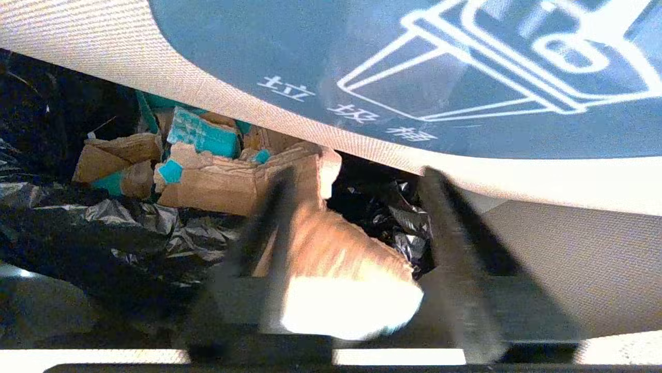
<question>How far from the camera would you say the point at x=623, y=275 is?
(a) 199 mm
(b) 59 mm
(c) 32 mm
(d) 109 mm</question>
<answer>(a)</answer>
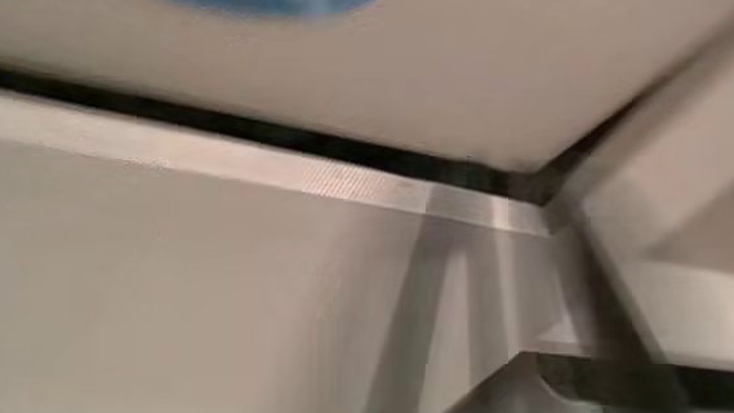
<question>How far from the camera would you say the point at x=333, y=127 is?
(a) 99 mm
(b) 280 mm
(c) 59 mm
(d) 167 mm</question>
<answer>(b)</answer>
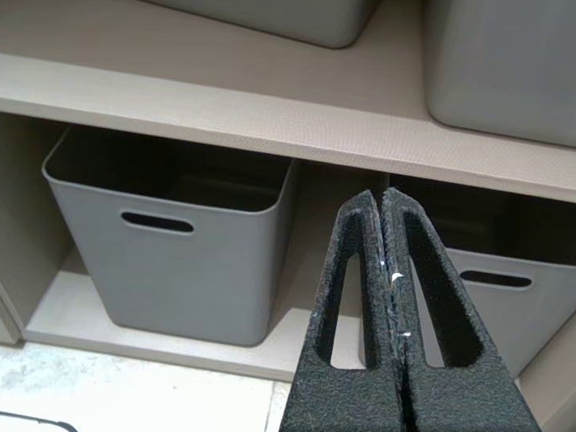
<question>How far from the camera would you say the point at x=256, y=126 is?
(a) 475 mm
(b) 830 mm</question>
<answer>(a)</answer>
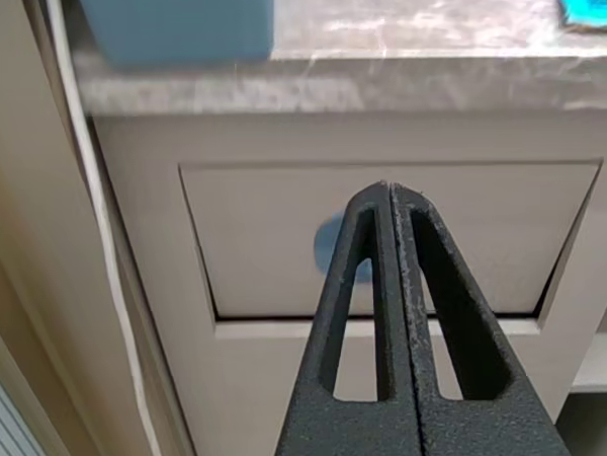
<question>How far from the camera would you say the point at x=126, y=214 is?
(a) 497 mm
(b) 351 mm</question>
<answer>(a)</answer>
